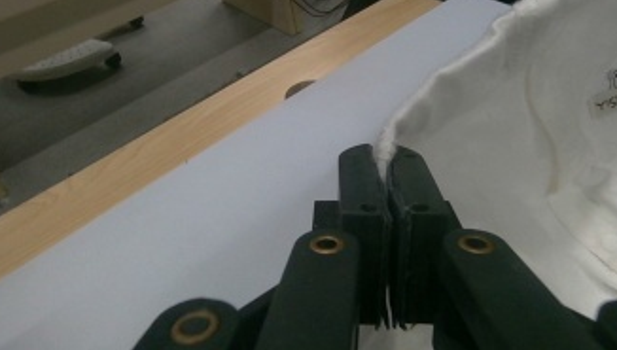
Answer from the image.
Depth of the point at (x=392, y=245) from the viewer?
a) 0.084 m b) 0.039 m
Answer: a) 0.084 m
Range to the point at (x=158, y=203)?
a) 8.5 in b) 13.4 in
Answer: b) 13.4 in
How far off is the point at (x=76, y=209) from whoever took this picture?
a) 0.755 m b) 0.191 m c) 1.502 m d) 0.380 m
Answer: d) 0.380 m
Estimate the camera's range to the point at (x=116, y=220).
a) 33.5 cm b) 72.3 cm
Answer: a) 33.5 cm
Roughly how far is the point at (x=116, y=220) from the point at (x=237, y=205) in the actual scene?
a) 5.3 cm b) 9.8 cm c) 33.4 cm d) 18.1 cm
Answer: b) 9.8 cm
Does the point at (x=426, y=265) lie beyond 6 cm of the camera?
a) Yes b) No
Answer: a) Yes
